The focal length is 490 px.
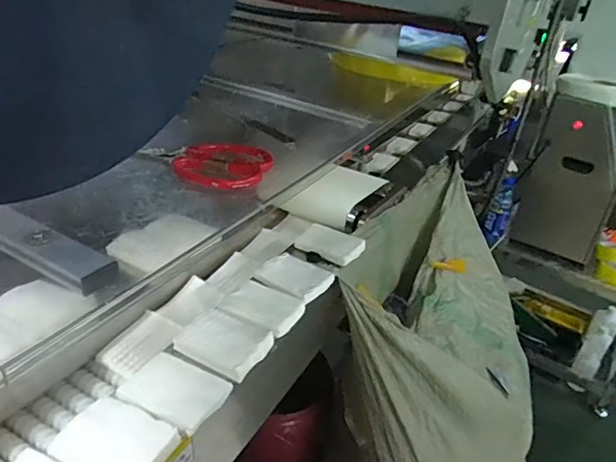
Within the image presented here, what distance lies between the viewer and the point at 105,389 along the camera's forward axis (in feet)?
2.05

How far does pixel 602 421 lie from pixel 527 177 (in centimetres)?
91.7

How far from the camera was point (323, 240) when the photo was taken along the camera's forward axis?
789 mm

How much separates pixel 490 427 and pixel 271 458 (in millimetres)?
569

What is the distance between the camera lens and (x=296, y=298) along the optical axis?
67.8 cm

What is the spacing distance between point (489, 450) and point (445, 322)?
0.30 m

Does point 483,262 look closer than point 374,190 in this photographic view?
No

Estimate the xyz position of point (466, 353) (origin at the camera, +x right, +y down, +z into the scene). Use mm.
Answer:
(361, 278, 1118)

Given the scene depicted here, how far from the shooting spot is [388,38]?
78.2 cm

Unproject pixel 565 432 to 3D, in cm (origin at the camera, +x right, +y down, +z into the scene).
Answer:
(94.4, 73.9, 180.3)

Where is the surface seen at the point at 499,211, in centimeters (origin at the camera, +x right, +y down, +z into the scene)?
(64.8, -6.7, 166.5)

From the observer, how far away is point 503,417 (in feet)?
3.47

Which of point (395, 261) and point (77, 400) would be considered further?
point (395, 261)

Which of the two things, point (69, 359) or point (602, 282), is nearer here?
point (69, 359)

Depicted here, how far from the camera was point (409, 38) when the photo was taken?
1072mm

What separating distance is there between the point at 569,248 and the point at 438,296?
0.66 metres

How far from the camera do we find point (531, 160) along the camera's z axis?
5.036ft

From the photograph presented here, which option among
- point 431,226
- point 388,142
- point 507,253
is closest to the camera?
point 431,226

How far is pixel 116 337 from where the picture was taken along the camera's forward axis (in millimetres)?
673

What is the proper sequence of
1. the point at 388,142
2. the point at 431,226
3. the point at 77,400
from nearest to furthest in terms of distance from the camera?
1. the point at 77,400
2. the point at 431,226
3. the point at 388,142

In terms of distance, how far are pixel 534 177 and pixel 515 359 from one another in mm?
647

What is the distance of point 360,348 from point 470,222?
22.36 inches

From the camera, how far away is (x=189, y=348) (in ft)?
1.90
